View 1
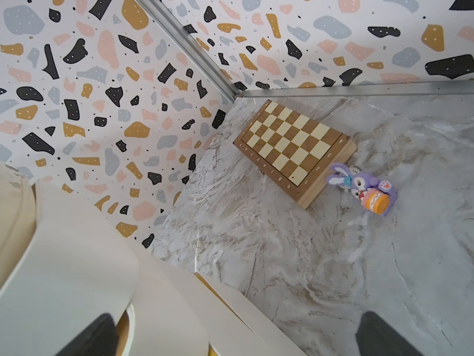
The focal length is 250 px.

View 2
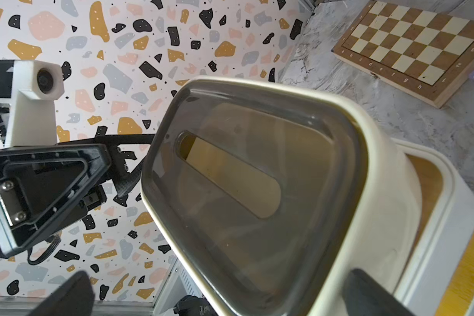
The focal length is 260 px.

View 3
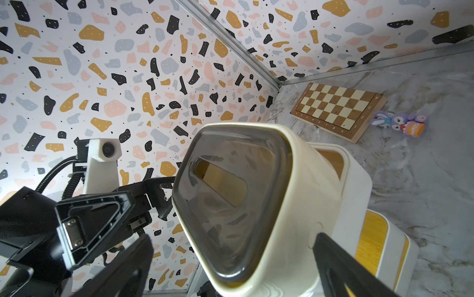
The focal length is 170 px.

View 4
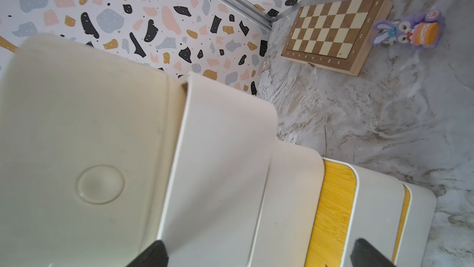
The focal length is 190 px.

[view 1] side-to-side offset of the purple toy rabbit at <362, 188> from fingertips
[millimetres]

right: 158

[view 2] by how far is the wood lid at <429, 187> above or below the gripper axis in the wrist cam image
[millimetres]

up: 7

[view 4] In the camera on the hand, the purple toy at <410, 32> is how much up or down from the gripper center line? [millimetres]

up: 95

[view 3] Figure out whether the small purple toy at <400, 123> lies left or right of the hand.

right

